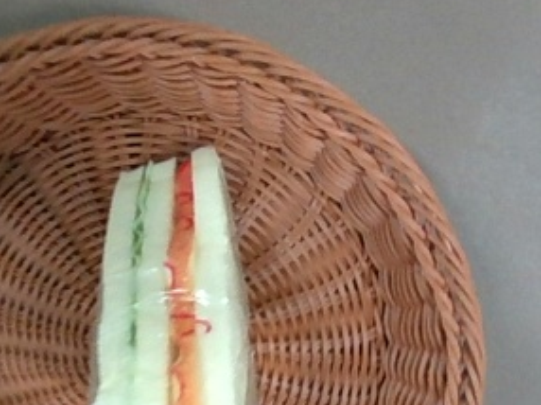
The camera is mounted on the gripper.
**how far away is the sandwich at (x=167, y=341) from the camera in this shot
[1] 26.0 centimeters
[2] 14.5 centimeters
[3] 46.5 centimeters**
[1] 26.0 centimeters

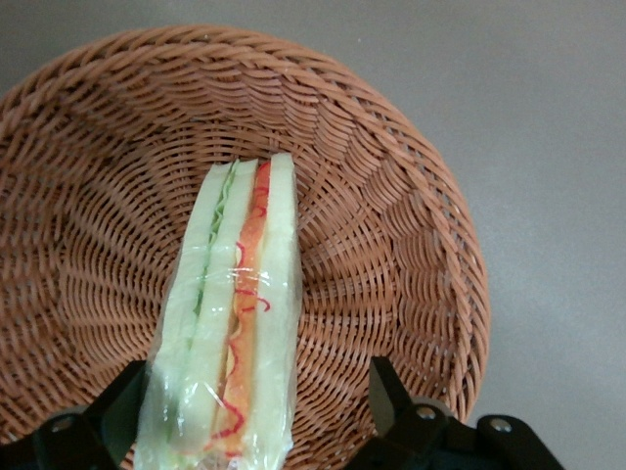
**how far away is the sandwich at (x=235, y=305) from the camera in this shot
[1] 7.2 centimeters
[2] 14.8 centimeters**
[2] 14.8 centimeters

